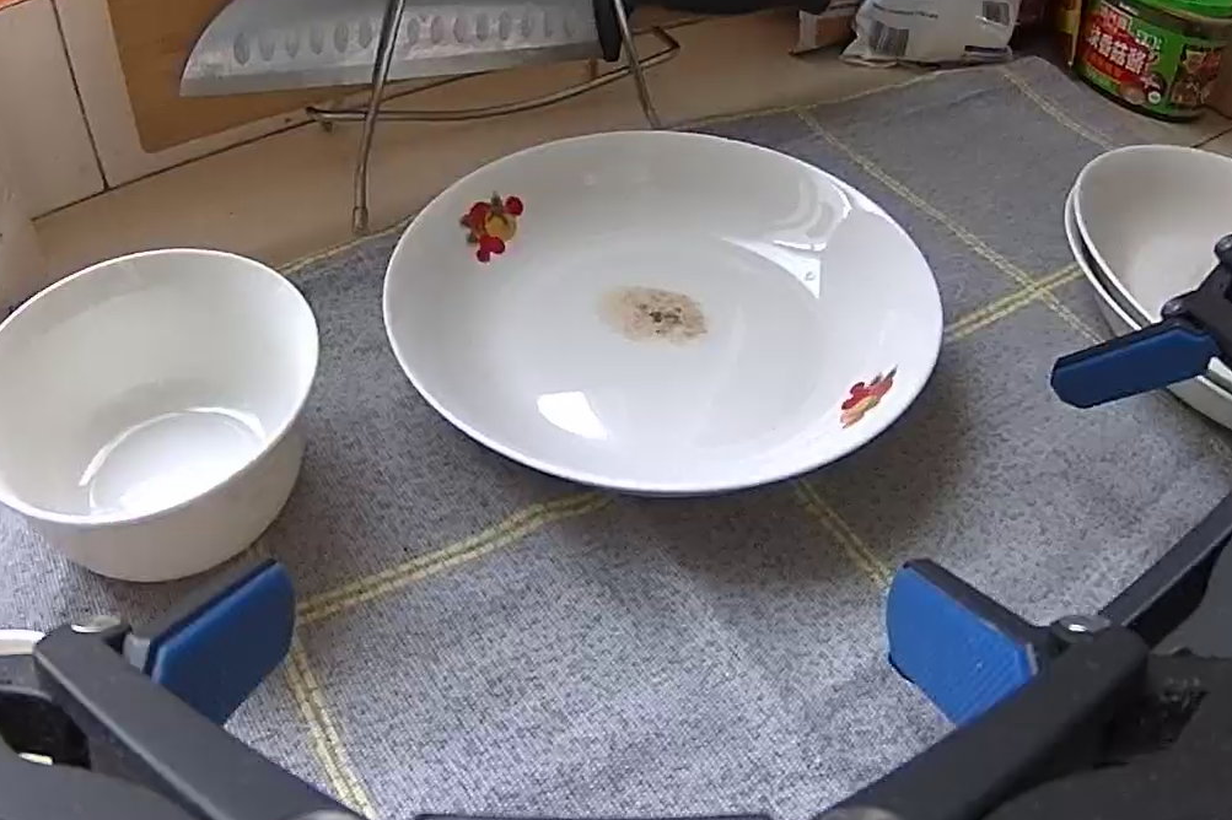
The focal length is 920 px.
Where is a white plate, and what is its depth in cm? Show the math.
Location: (663, 312)
Edges: (383, 298), (942, 326)
Span in pixels = √((942 − 383)² + (326 − 298)²) = 560 px
Actual span ≈ 17.5 cm
Distance from the camera = focal length × actual span / span in pixels = 920 × 17.5 / 560 = 28.8 cm
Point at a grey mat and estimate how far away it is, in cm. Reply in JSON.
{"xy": [602, 631], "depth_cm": 23.9}
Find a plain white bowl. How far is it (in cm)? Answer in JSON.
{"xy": [135, 410], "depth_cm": 26.7}
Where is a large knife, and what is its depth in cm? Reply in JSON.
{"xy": [479, 11], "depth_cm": 35.2}
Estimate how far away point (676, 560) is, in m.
0.250
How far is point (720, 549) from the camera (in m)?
0.250
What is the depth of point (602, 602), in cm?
24.5
